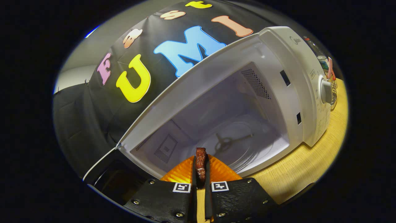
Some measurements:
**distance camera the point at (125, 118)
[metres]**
0.57 metres

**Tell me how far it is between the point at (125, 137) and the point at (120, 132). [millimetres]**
679 millimetres

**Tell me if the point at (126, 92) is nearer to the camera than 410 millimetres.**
Nope

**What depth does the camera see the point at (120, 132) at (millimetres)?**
594 millimetres

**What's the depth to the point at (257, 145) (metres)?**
0.18 metres

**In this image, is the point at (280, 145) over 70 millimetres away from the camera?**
Yep

